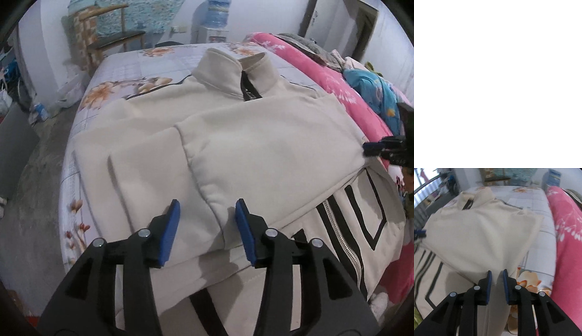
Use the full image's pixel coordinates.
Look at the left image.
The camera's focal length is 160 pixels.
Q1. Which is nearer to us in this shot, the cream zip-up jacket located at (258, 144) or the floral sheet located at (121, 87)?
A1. cream zip-up jacket

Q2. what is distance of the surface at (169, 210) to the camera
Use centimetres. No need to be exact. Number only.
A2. 10

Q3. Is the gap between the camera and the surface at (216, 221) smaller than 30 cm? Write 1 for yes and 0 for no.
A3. 1

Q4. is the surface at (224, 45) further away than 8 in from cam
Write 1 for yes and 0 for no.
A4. 1

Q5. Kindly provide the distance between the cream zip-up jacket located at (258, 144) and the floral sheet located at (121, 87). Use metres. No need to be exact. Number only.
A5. 0.25

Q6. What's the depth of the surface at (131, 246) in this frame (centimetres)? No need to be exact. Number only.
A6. 6

